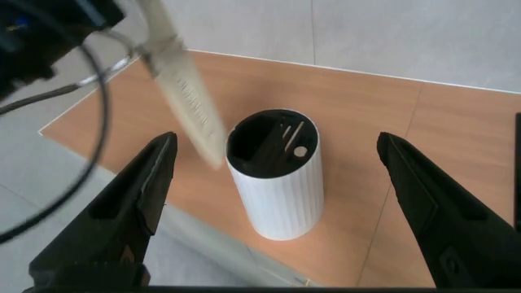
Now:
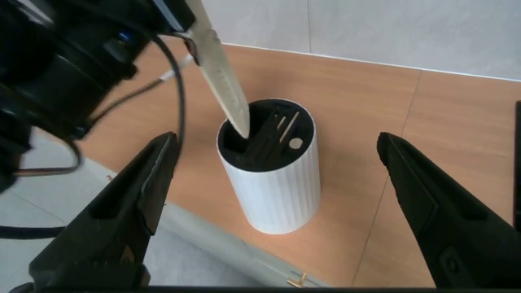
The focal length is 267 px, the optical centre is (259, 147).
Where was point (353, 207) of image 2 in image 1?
[356, 215]
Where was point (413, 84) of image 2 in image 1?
[415, 95]
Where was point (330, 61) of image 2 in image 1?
[333, 72]
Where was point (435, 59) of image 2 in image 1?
[436, 71]
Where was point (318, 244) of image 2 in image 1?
[322, 251]
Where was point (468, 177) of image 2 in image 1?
[469, 186]
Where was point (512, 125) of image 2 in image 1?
[512, 136]
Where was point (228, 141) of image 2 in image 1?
[235, 149]
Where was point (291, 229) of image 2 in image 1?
[295, 236]
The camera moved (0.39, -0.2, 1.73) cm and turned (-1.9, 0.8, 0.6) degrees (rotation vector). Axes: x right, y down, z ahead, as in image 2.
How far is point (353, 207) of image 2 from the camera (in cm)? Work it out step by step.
Match in image 1: (356, 215)
Lens distortion: small
With the camera's turn undone = (356, 215) rotated by (1.9, -0.8, -0.6) degrees = (352, 204)
Parallax in y = 204 - 207 = -3 px, too small to triangulate
Depth by eye ≈ 51.2 cm
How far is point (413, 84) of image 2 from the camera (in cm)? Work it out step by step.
Match in image 1: (415, 95)
Lens distortion: small
With the camera's turn undone = (415, 95) rotated by (1.9, -0.8, -0.6) degrees = (411, 85)
Parallax in x = 411 - 413 = -2 px, too small to triangulate
Depth by eye ≈ 67.8 cm
